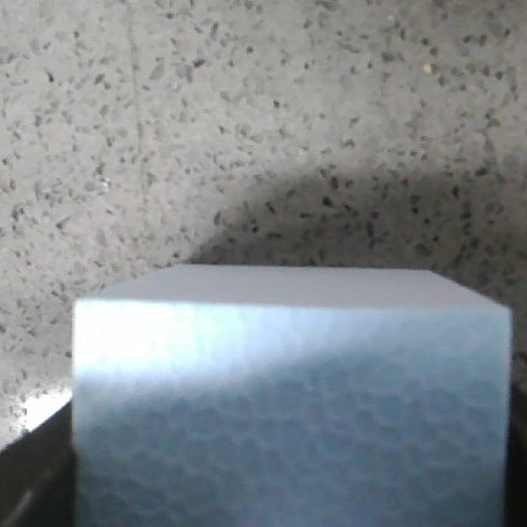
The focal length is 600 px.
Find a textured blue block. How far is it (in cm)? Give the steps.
Pixel: (251, 400)
Opposite edges: (74, 400), (508, 400)
Span in pixels = 508 - 74 = 434 px
Physical span ≈ 5.7 cm
Depth = focal length × physical span / span in pixels = 600 × 5.7 / 434 = 7.9 cm
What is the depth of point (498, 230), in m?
0.138
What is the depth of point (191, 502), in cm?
7.9
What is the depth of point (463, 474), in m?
0.077
